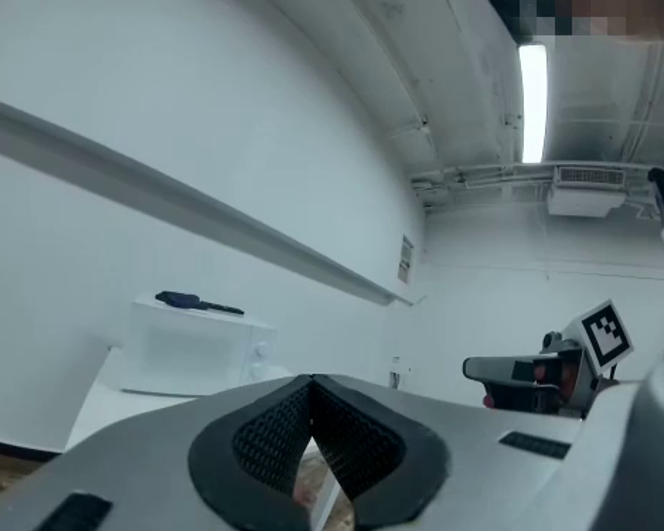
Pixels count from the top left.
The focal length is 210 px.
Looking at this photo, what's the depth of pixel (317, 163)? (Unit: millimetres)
1369
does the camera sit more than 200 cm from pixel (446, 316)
Yep.
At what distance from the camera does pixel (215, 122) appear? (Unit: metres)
0.815
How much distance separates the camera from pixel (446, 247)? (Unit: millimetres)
3104
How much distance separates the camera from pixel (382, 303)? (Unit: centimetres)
259.9
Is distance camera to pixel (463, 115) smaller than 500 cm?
Yep.
